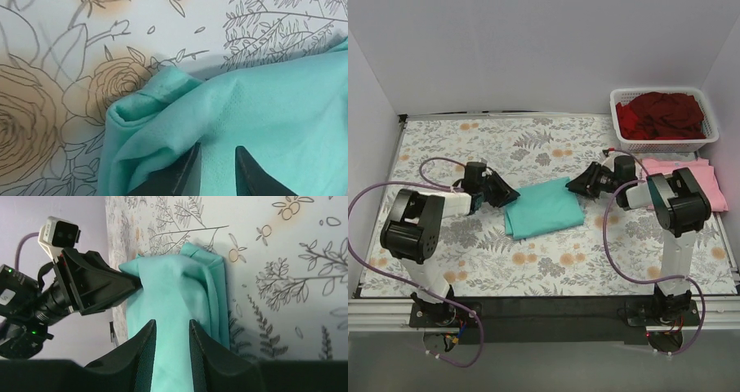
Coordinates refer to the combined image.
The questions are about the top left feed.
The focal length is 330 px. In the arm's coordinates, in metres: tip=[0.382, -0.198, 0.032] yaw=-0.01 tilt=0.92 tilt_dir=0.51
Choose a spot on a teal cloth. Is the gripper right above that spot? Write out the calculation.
Teal cloth: pixel (292, 109)
Where the gripper would land: (209, 148)
Offset right in the image ~ 0.063 m
Offset up in the image ~ 0.000 m
Image right, in the arm's axes = (cos(yaw), sin(yaw)) = (cos(-0.01), sin(-0.01)) = (1.000, -0.010)
Image up, in the arm's axes = (-sin(yaw), cos(yaw)) = (0.010, 1.000)
Move = offset right * image right + offset up * image up = 0.063 * (1.000, -0.010) + 0.000 * (0.010, 1.000) = (0.063, -0.001) m
Goal = tip + move = (0.382, -0.198) + (0.063, -0.001) = (0.445, -0.199) m
Length of the move = sqrt(0.063**2 + (-0.001)**2) = 0.063 m
Lined up (within 0.02 m)? 0.063 >= 0.02, so no
